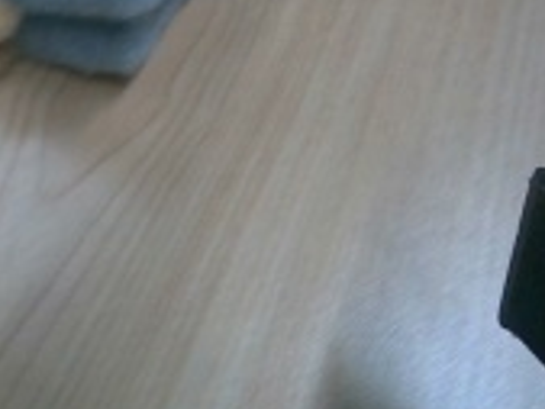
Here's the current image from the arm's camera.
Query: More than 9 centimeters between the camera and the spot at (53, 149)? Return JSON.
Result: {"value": true}
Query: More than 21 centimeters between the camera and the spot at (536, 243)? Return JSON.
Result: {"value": false}
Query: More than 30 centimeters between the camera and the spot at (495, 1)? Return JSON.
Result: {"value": false}
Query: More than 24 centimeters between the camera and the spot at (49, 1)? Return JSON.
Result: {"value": false}
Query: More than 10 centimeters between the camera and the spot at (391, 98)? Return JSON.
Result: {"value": true}
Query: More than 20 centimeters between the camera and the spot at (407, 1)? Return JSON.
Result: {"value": false}
